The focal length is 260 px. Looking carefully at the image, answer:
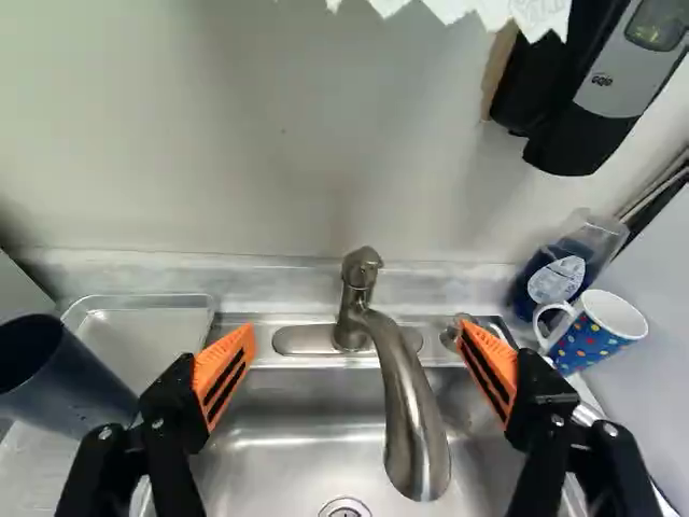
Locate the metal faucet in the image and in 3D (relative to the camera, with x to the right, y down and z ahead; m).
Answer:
(404, 399), at (0.038, 0.100, 0.197)

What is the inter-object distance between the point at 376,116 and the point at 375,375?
1.266 ft

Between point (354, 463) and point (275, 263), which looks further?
point (354, 463)

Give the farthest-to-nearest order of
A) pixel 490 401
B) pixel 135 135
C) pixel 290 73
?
1. pixel 135 135
2. pixel 290 73
3. pixel 490 401

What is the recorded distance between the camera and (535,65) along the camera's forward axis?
0.243 metres

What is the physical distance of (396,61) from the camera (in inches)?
10.61

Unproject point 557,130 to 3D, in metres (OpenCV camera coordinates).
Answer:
(0.191, -0.130, 0.239)

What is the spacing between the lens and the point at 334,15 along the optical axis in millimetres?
241

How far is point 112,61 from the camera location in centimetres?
25.2

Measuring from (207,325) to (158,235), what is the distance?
16.1 centimetres

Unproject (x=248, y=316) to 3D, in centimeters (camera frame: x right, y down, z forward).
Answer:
(-19.2, 8.6, 46.5)

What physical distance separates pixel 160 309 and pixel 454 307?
0.550 meters

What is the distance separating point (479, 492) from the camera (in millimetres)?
465

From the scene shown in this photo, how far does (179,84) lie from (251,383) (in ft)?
1.384

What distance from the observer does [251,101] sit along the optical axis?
11.29 inches

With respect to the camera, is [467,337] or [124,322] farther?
[124,322]

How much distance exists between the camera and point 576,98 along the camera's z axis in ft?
0.713

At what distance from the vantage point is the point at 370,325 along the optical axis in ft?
0.857
